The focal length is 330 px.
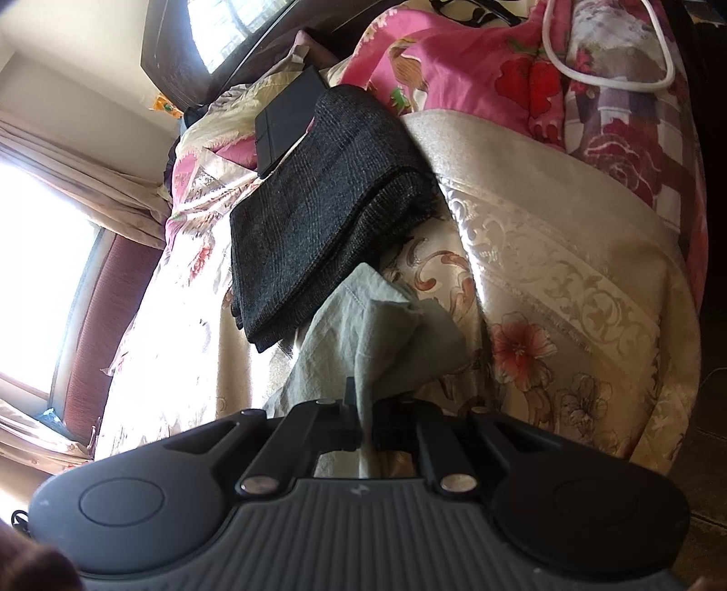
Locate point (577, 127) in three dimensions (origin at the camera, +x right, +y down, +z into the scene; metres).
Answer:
(0.115, -0.092, 0.132)

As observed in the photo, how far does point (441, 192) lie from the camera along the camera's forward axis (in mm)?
181

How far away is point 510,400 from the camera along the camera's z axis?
0.385ft

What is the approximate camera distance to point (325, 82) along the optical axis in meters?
0.46

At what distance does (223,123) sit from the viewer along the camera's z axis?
0.66 metres

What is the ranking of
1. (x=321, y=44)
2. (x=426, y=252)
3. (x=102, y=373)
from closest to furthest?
(x=426, y=252)
(x=321, y=44)
(x=102, y=373)

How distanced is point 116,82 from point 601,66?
2.37 meters

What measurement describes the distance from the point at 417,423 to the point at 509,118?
0.16 m

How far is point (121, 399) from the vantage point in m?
0.85

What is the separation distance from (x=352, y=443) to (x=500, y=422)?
41 mm

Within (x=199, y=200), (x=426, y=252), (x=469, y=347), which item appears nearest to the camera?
(x=469, y=347)

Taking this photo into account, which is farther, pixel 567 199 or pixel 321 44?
pixel 321 44

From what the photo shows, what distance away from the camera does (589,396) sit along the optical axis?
10.4 centimetres

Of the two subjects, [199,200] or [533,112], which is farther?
[199,200]

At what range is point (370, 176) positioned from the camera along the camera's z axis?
0.20m

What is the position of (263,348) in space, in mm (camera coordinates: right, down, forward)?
(-78, 37, 270)

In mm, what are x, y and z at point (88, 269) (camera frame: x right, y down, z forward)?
(-1881, -234, 1791)

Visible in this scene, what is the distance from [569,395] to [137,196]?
237.5 centimetres

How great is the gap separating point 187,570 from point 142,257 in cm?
234.5

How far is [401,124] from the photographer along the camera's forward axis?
22.6 cm

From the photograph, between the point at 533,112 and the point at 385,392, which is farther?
the point at 533,112

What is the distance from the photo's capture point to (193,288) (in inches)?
24.09

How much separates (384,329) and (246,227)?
27.8cm
